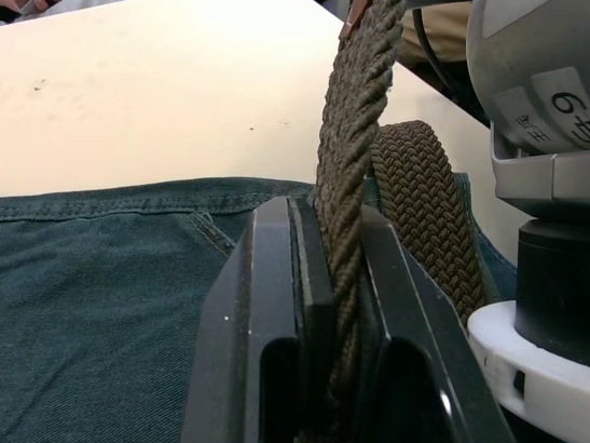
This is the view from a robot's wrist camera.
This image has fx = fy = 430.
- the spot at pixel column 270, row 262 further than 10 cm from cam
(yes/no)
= no
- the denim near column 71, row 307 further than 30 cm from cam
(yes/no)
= no
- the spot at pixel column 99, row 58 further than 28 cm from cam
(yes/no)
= yes
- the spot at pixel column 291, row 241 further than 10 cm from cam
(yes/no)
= no
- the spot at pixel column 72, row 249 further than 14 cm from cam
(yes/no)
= yes
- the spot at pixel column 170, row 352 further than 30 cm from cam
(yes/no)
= no
